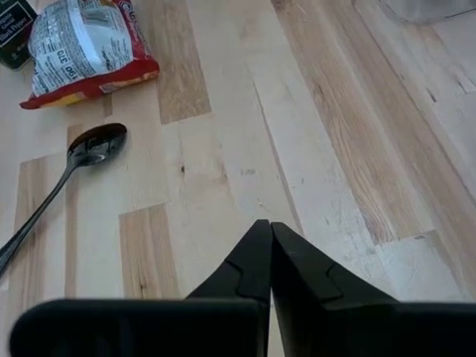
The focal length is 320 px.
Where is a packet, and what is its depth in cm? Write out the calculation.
Location: (86, 50)
Edges: (30, 56), (144, 41)
Span in the image = √((144 − 30)² + (56 − 41)²) = 115 px
Actual span ≈ 9.7 cm
Distance = focal length × actual span ÷ span in the image = 320 × 9.7 ÷ 115 = 27.0 cm
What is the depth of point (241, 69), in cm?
30.2
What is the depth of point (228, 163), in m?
0.260
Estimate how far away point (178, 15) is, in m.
0.345
